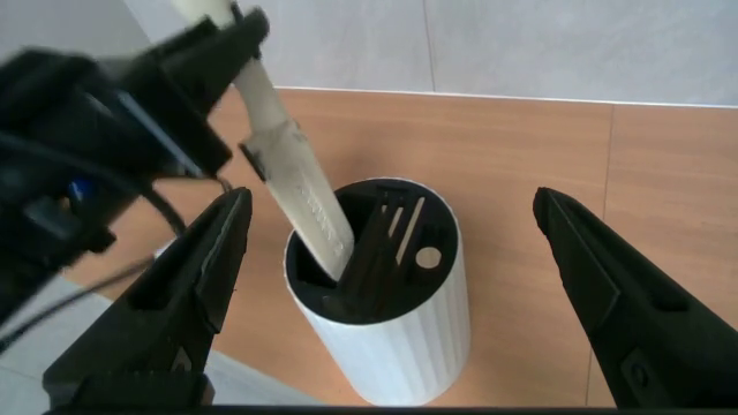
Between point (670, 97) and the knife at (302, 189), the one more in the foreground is the knife at (302, 189).
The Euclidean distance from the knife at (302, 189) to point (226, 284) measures 17.9 cm.
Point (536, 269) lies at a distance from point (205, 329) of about 44.7 cm.
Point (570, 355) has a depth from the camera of 38.6 cm.
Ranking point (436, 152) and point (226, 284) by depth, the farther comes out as point (436, 152).
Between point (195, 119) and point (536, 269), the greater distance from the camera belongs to point (536, 269).
